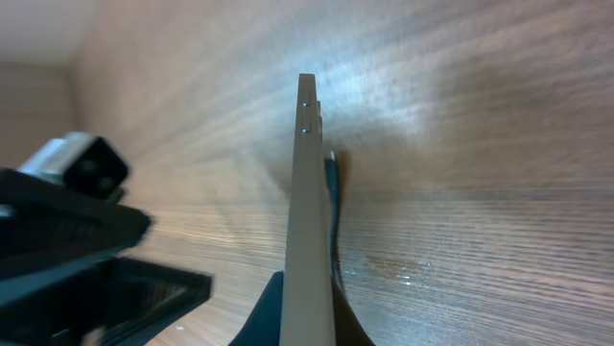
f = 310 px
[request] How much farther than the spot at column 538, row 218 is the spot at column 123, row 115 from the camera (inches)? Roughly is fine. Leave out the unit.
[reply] 14
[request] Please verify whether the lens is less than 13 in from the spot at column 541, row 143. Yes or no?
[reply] Yes
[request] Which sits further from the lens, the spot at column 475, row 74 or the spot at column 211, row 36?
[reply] spot at column 211, row 36
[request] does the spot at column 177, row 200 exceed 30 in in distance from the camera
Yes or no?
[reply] No
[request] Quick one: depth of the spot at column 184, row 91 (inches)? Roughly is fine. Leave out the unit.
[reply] 15
